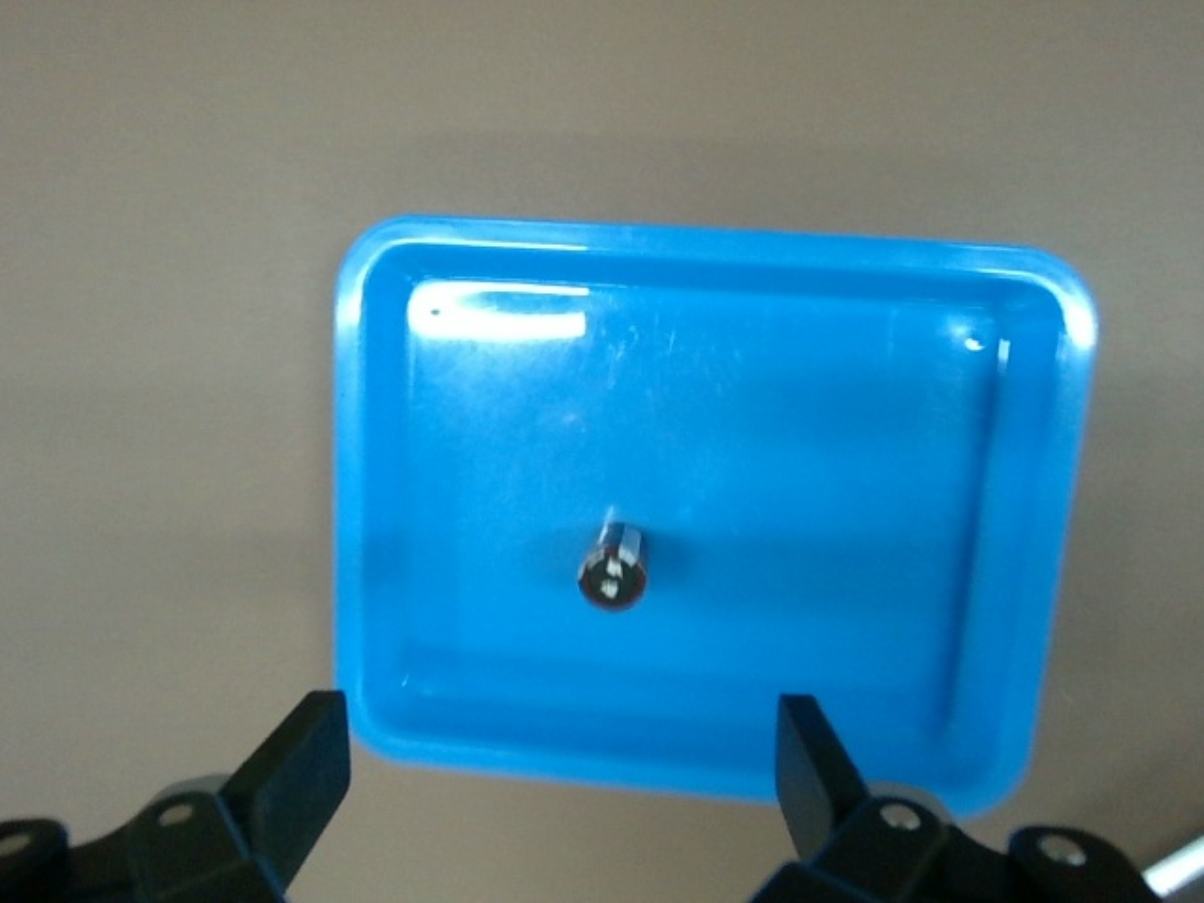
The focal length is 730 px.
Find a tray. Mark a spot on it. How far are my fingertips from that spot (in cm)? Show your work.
Where the fingertips would meet: at (562, 735), depth ≈ 16.4 cm
Tray: at (379, 473), depth ≈ 35.5 cm
Forward = object depth - fingertip depth = 35.5 - 16.4 = 19.1 cm
Right of the fingertips ≈ -10.1 cm
Down from the fingertips ≈ -5.6 cm
Total distance = sqrt(forward^2 + right^2 + down^2) = sqrt(19.1^2 + (-10.1)^2 + (-5.6)^2) = 22.3 cm
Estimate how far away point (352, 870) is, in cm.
40.4
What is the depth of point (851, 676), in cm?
36.7
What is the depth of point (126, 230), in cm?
35.9
